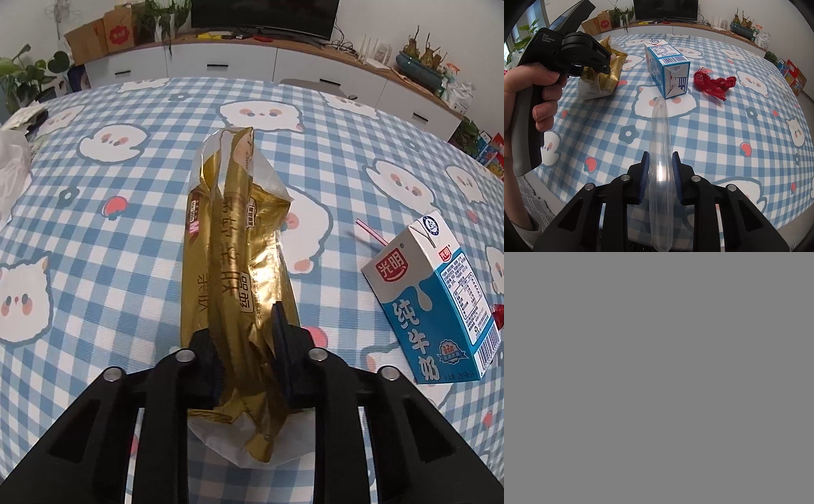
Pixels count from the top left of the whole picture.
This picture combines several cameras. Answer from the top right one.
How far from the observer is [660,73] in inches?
6.26

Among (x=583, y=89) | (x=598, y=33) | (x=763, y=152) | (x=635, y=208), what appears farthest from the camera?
(x=598, y=33)

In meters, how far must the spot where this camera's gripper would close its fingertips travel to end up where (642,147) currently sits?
0.037

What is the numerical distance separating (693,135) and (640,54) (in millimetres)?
270

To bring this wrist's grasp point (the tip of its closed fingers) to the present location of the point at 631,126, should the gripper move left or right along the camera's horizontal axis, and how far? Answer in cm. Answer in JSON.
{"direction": "left", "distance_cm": 4.5}

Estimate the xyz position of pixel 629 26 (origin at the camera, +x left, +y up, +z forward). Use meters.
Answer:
(0.386, 1.165, 0.995)

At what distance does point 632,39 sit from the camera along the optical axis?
0.376m

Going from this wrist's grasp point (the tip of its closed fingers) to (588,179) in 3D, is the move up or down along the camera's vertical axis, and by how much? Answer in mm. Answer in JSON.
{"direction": "down", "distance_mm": 38}

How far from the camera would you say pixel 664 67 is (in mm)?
141

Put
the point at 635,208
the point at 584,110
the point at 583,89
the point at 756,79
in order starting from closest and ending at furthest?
the point at 635,208 < the point at 583,89 < the point at 584,110 < the point at 756,79

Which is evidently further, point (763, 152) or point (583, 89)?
point (583, 89)

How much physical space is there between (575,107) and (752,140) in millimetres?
330

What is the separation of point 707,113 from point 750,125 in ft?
0.278

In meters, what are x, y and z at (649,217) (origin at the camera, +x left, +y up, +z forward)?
(0.013, -0.103, 0.106)

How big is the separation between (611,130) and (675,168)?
0.382ft

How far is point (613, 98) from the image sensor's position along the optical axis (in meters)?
0.202

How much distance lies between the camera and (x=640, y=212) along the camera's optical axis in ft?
0.366

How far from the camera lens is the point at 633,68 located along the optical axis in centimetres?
25.0

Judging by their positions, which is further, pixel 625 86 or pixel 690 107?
pixel 625 86

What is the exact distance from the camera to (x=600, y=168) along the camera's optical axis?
139 millimetres

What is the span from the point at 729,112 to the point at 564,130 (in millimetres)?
299

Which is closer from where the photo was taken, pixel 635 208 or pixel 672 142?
pixel 635 208

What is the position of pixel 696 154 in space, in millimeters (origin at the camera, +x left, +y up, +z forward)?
(-44, -37, 146)

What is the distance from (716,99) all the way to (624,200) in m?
0.202

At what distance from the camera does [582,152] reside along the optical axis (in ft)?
0.492

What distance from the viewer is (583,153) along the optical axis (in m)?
0.149

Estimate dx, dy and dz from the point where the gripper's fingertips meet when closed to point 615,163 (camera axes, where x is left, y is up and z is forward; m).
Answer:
(0.062, -0.012, 0.014)
